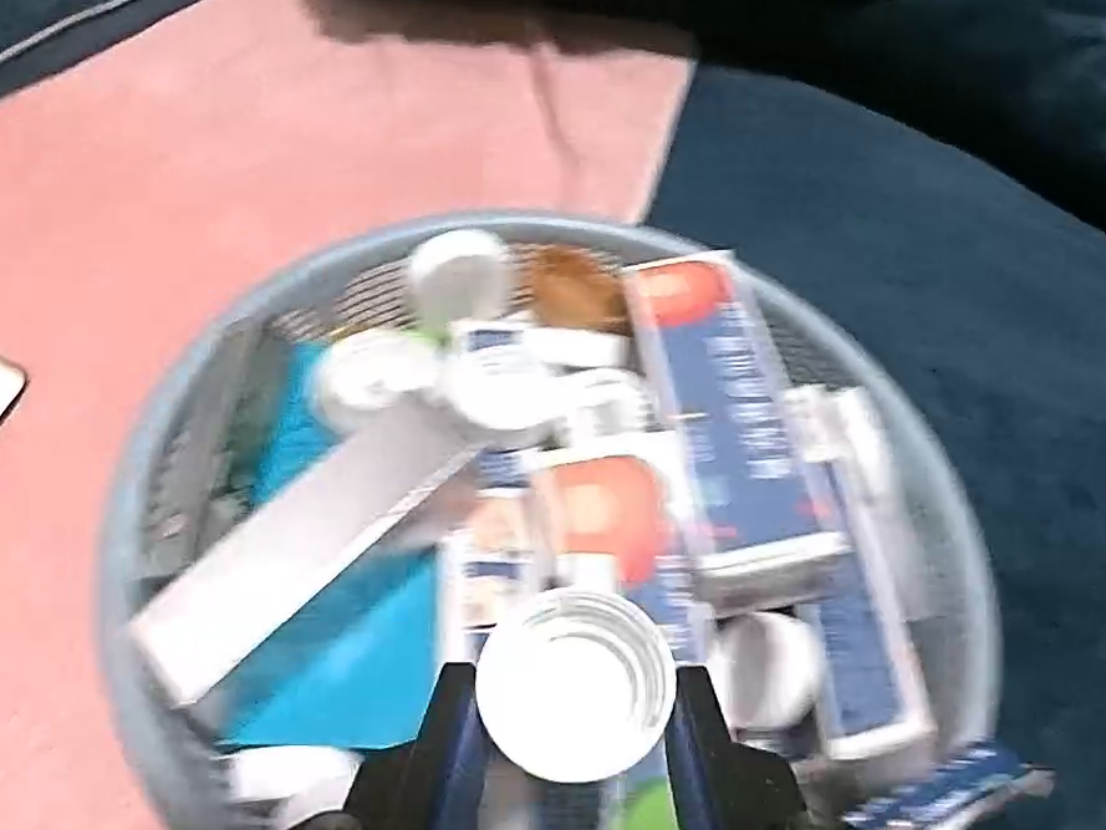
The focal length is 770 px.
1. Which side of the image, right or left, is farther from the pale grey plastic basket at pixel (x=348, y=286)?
right
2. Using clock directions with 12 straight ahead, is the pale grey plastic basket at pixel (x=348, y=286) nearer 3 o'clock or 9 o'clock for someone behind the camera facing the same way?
9 o'clock
